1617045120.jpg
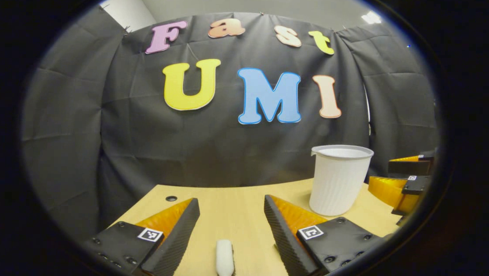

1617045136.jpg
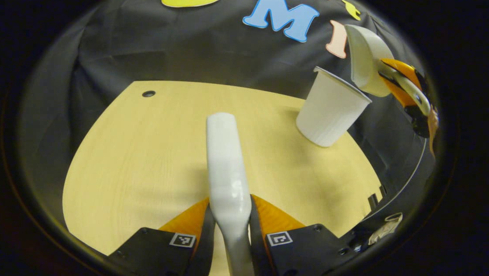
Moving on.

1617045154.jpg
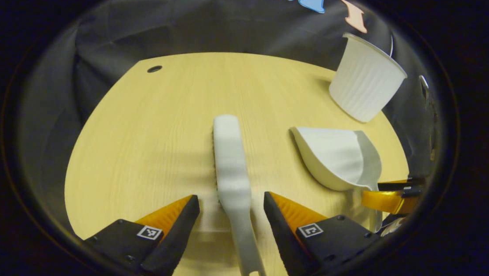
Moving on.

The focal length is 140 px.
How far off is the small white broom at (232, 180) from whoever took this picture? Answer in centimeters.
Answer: 15.1
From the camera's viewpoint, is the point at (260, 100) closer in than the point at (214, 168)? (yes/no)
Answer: no
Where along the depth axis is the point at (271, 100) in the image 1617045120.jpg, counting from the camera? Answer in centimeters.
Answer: 61.4
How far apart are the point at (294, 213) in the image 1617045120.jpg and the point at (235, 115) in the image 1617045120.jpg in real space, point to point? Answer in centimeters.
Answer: 55.4
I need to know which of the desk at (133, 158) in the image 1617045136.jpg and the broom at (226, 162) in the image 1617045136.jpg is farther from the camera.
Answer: desk
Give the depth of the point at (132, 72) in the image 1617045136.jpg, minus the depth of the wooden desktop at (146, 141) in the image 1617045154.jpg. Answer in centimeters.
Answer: 21.4
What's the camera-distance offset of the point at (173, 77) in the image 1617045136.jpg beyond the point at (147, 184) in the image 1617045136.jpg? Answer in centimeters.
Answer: 32.0
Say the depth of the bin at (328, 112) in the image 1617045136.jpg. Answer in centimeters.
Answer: 35.0
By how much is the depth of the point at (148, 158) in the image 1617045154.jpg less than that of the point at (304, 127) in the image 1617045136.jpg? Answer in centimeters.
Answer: 25.3
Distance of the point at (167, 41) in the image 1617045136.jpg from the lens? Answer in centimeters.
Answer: 37.7
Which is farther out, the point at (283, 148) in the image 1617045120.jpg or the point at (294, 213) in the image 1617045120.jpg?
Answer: point at (283, 148) in the image 1617045120.jpg
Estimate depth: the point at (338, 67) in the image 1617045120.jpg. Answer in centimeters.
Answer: 60.8
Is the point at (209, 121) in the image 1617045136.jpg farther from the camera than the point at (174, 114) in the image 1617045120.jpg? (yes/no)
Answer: no
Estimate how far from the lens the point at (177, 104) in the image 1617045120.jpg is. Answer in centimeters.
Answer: 55.8
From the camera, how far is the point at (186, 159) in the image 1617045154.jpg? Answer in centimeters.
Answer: 20.1
